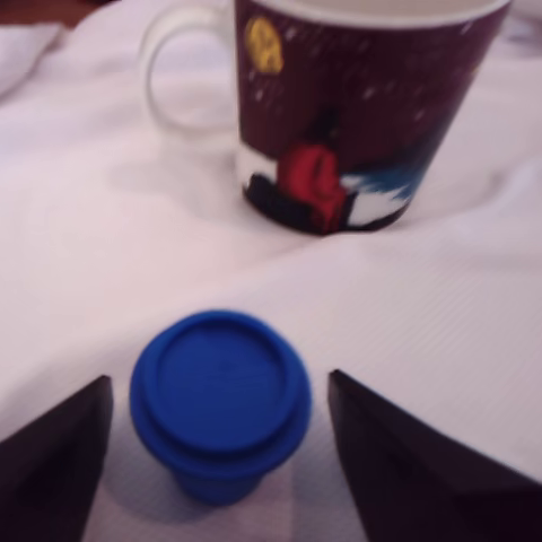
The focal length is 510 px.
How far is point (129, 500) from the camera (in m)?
0.125
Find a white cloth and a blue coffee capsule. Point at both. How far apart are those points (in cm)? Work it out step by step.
White cloth: pixel (1, 282), depth ≈ 16.7 cm
Blue coffee capsule: pixel (219, 398), depth ≈ 10.1 cm
Gap across the image ≈ 7.1 cm
Depth gap = 16.7 - 10.1 = 6.6 cm
Distance = √(gap across the image² + depth gap²) = √(7.1² + 6.6²) = 9.7 cm
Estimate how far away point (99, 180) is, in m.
0.201
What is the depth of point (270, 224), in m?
0.186
